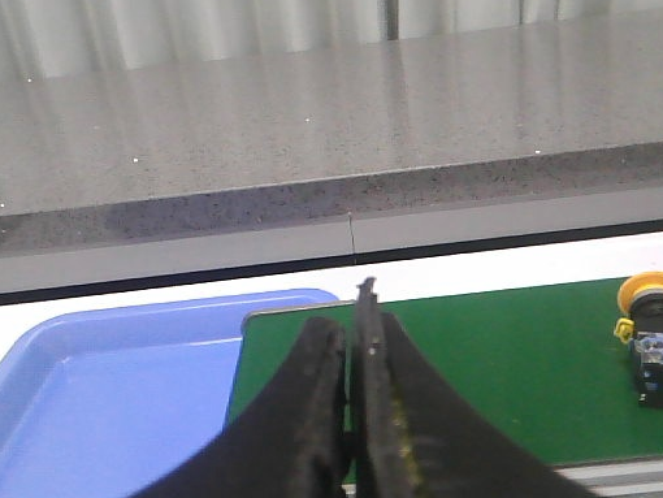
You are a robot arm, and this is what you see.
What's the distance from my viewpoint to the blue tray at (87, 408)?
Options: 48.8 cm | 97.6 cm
48.8 cm
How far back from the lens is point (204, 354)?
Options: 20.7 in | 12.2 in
20.7 in
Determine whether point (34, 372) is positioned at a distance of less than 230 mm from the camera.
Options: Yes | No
No
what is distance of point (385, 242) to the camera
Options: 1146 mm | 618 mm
618 mm
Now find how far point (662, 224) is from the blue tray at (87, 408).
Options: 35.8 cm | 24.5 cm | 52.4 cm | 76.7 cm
52.4 cm
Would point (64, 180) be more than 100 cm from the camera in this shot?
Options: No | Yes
No
